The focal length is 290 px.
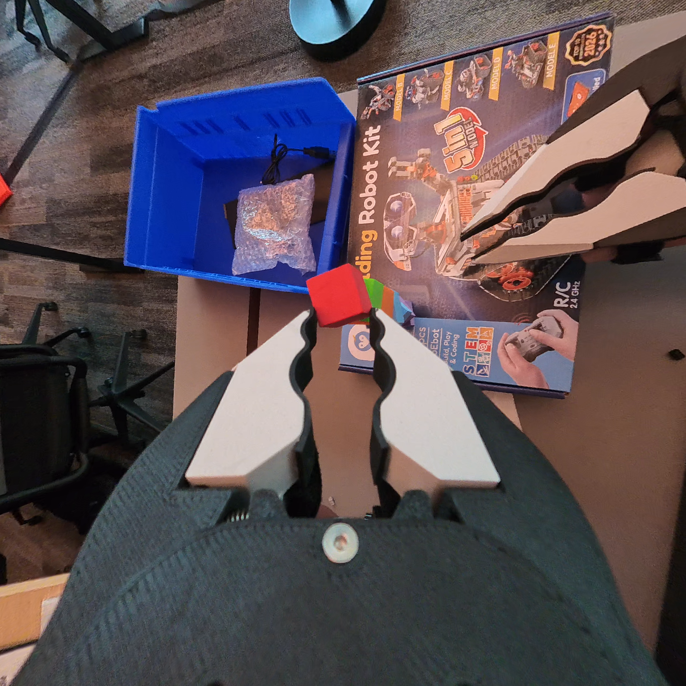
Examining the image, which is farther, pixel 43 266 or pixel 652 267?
pixel 43 266

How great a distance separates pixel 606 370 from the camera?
0.953 ft

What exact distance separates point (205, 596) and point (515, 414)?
34.1 cm

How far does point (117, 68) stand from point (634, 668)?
2.57 meters

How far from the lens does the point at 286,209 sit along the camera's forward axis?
0.36 metres

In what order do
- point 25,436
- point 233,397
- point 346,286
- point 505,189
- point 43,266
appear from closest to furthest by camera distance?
point 233,397 < point 346,286 < point 505,189 < point 25,436 < point 43,266

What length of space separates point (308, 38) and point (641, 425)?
153.9cm

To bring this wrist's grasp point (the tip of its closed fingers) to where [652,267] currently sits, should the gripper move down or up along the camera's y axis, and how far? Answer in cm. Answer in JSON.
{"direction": "up", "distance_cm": 5.7}

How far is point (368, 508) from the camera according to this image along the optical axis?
0.39m

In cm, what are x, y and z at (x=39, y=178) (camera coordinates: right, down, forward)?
(-204.8, -111.0, 194.2)

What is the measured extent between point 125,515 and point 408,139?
360mm

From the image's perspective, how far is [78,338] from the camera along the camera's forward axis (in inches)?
72.50

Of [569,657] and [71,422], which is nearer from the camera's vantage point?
[569,657]

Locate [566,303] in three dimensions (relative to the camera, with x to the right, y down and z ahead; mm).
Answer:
(196, -34, 252)

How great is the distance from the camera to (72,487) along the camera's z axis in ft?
5.20

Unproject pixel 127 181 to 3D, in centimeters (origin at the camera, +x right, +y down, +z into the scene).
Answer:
(-120.6, -90.6, 161.3)

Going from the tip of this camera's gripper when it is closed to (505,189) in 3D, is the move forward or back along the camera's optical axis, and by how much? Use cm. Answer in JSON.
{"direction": "forward", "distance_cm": 3.0}

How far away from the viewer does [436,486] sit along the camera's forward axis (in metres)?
0.06

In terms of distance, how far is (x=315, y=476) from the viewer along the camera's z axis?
40.8 cm

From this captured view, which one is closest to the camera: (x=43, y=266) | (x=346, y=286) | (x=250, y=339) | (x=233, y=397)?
(x=233, y=397)

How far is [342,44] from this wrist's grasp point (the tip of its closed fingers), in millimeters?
1434

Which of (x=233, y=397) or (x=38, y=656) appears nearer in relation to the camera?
(x=38, y=656)

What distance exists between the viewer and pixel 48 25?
1.82 meters

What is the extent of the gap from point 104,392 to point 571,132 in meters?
2.07

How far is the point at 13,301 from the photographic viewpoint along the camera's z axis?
84.05 inches

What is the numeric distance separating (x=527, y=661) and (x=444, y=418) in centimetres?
4.5

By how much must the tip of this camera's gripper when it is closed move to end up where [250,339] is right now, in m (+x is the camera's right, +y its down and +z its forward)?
(-0.147, 0.010, 0.303)
